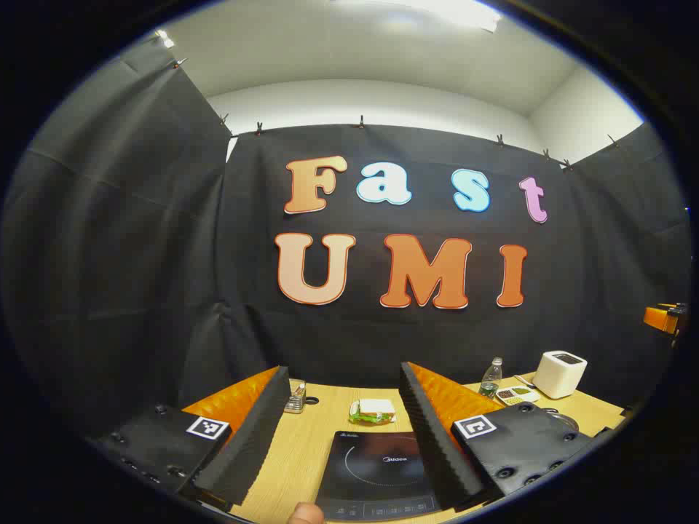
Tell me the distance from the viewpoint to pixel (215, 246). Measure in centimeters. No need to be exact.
about 87 centimeters
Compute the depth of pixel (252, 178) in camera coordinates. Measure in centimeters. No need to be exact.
about 95 centimeters
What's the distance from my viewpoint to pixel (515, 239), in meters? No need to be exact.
about 0.87 meters
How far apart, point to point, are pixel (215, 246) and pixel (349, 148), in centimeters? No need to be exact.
about 78 centimeters
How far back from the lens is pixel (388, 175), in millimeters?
about 950 millimeters
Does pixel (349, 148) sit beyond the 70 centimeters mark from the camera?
yes
